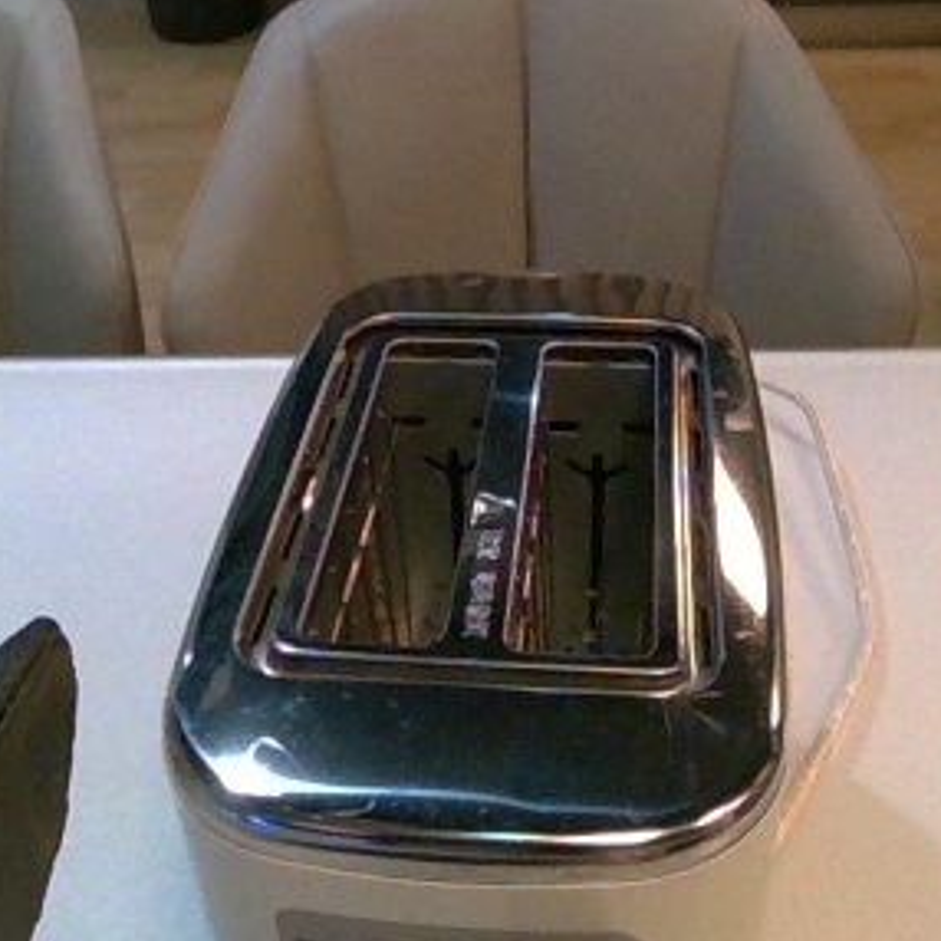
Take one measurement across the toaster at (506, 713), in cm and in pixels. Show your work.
Actual span ≈ 14.4 cm
Opposite edges: (166, 713), (781, 713)
Span in the image = 781 - 166 = 615 px
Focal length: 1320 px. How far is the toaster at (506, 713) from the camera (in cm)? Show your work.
Depth = focal length * actual span / span in the image = 1320 * 14.4 / 615 = 30.9 cm
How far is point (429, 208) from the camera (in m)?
0.915
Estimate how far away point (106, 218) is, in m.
0.891
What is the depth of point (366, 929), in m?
0.294
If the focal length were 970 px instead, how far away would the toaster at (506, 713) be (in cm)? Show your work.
Depth = focal length * actual span / span in the image = 970 * 14.4 / 615 = 22.7 cm
